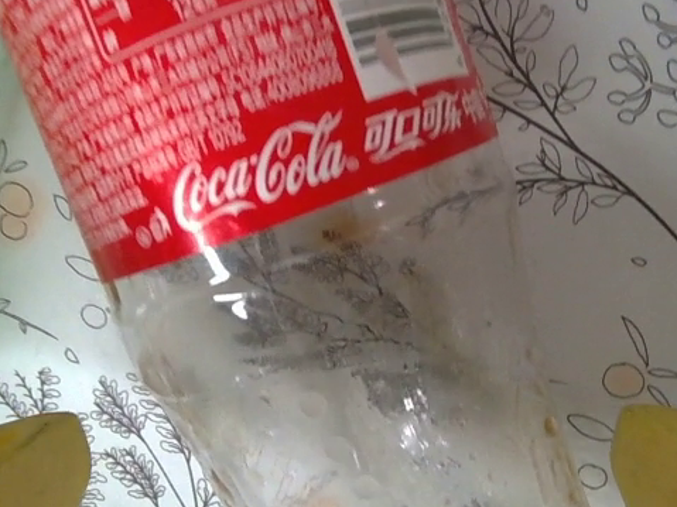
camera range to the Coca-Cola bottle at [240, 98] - 6 cm
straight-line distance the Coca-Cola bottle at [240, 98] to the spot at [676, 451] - 8 cm
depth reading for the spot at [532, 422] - 12 cm
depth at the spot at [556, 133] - 11 cm
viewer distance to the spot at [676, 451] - 8 cm
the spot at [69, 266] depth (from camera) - 13 cm
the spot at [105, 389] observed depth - 13 cm
